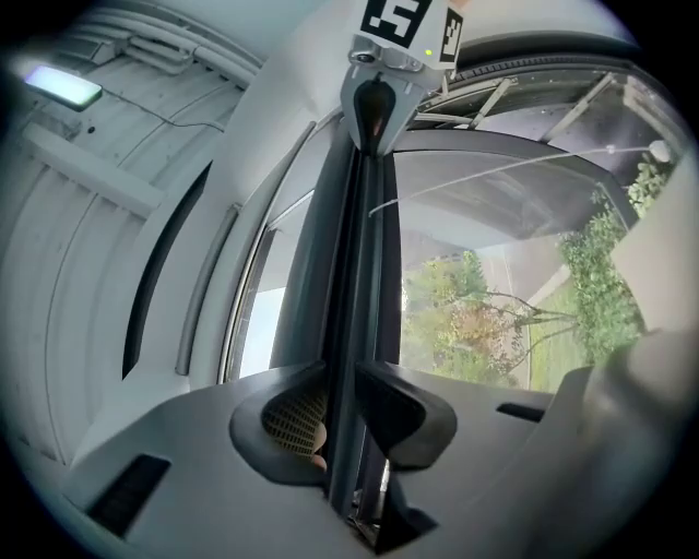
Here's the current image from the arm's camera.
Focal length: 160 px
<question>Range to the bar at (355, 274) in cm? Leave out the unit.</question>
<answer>14.5</answer>
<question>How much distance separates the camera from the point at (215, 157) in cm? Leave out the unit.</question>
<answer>42.6</answer>
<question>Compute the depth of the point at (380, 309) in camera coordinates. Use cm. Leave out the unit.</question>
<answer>14.0</answer>
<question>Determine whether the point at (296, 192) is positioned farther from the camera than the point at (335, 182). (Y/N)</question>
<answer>Y</answer>
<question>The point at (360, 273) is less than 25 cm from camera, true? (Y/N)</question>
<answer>Y</answer>
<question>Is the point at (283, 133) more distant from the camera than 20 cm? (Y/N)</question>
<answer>Y</answer>
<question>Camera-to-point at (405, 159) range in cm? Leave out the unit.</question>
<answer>33.9</answer>
